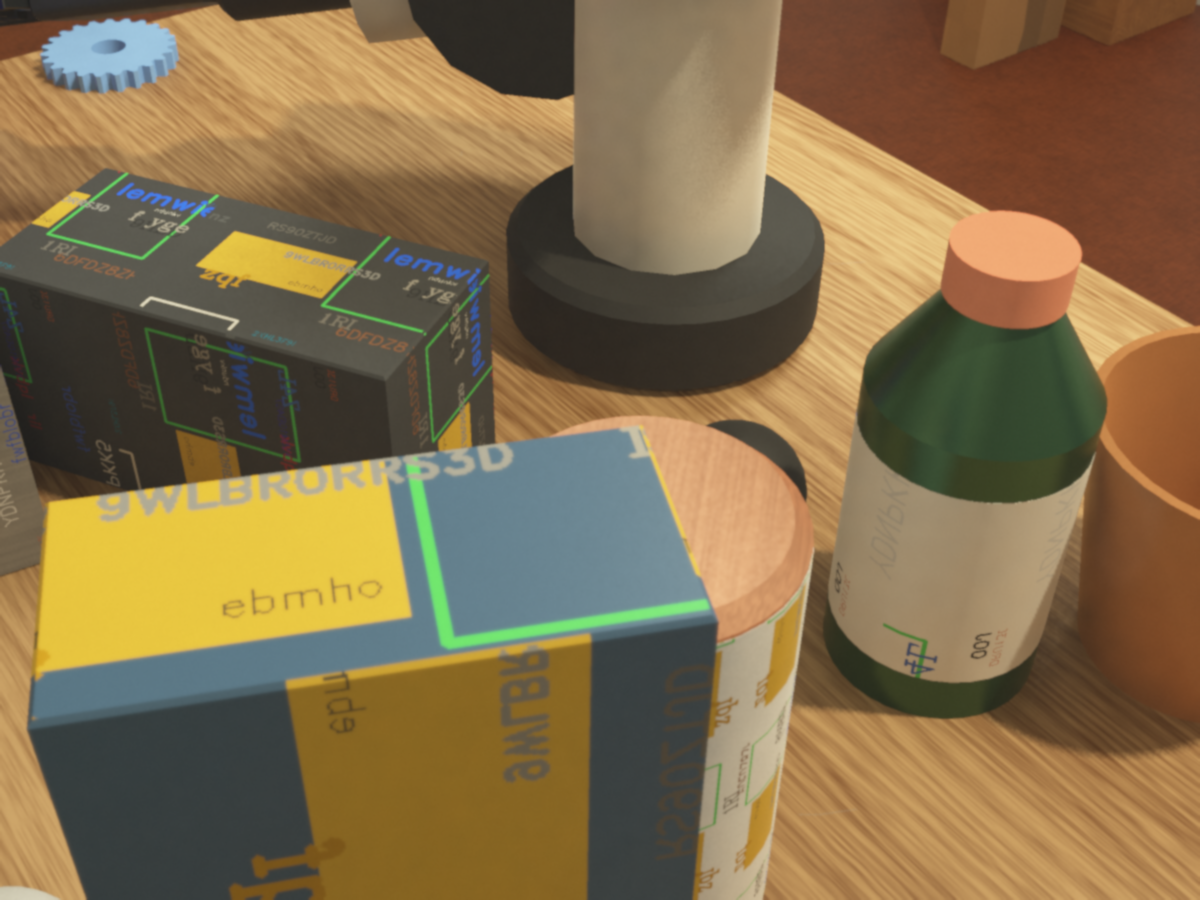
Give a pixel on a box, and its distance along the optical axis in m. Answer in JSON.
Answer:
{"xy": [234, 339], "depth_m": 0.416}

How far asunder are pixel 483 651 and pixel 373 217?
0.43 metres

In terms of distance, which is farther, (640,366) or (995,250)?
(640,366)

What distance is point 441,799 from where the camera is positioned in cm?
21.5

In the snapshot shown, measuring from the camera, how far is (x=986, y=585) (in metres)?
0.38

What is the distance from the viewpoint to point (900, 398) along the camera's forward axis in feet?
1.19

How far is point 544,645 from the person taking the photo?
199 mm

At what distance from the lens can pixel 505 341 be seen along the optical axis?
0.54 meters

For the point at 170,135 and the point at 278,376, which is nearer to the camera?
the point at 278,376

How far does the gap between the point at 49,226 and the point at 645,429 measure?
0.776 feet

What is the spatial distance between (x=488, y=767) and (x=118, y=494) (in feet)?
0.22

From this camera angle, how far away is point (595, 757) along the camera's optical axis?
0.22m

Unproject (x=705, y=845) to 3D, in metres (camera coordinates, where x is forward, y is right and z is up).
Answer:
(0.314, 0.022, -0.082)

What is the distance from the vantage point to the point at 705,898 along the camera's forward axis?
32.7 cm

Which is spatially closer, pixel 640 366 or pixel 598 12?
pixel 598 12

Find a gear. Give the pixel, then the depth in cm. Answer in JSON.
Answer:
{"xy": [109, 56], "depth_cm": 69.4}

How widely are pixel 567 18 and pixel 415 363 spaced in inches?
5.67

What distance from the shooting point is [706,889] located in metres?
0.33

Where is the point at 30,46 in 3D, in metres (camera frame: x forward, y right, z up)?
(2.559, -0.960, 0.680)
